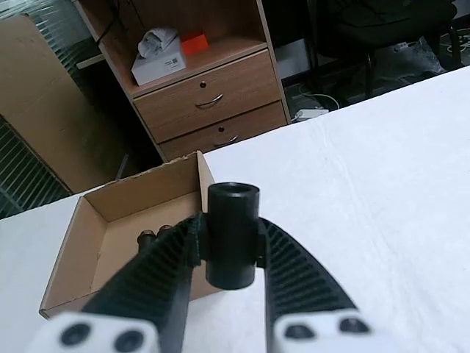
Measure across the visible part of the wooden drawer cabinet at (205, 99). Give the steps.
Physical size ≈ 39.5 cm
Opposite edges: (146, 123), (273, 74)
Size in the image = √((273 − 146)² + (123 − 74)²) = 136 px
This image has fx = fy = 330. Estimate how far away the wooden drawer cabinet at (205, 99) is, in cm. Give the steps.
Distance from the camera = focal length × physical size ÷ size in the image = 330 × 39.5 ÷ 136 = 95.8 cm
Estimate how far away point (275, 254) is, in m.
0.112
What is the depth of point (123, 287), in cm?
9.2
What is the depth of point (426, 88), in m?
0.375
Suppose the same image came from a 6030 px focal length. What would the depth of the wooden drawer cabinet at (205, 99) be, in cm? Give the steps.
Distance from the camera = focal length × physical size ÷ size in the image = 6030 × 39.5 ÷ 136 = 1751.4 cm
